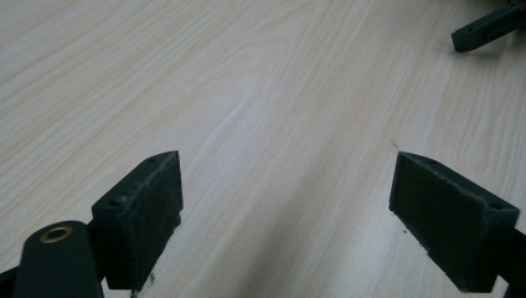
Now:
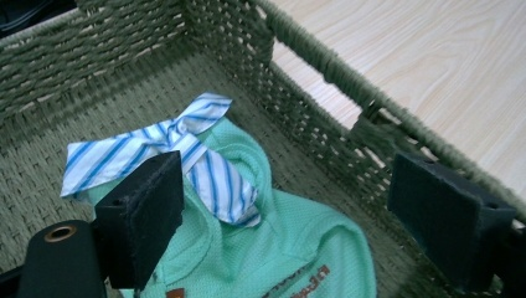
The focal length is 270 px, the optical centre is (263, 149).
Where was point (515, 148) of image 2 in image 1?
[348, 223]
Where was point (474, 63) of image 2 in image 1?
[285, 77]
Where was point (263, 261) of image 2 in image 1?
out of view
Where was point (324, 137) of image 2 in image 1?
out of view
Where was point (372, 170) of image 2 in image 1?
out of view
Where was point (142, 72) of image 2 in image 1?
out of view
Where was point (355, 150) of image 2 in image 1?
out of view
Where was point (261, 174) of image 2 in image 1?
out of view
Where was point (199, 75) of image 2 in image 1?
out of view
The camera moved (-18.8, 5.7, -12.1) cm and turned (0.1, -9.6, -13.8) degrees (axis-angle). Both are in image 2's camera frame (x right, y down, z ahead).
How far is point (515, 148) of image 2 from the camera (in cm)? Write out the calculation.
Match in image 1: (348, 223)
Lens distortion: small
With the camera's turn undone = (348, 223) rotated by (-0.1, 9.6, 13.8) degrees = (378, 253)
Parallax in x = 378 − 515 = -137 px
Pixels from centre = 378 − 263 = 115 px
Depth = (focal length × move right − pixels from centre × move ahead) ÷ parallax = (270 × (-18.8) − 115 × (-12.1)) ÷ (-137) = (-5076 − (-1391.5)) ÷ (-137) = -3684.5 ÷ (-137) = 26.9 cm
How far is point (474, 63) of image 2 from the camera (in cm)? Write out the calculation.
Match in image 1: (285, 77)
Lens distortion: small
With the camera's turn undone = (285, 77) rotated by (-0.1, 9.6, 13.8) degrees = (348, 88)
Parallax in x = 348 − 474 = -126 px
Pixels from centre = 348 − 263 = 85 px
Depth = (focal length × move right − pixels from centre × move ahead) ÷ parallax = (270 × (-18.8) − 85 × (-12.1)) ÷ (-126) = (-5076 − (-1028.5)) ÷ (-126) = -4047.5 ÷ (-126) = 32.1 cm
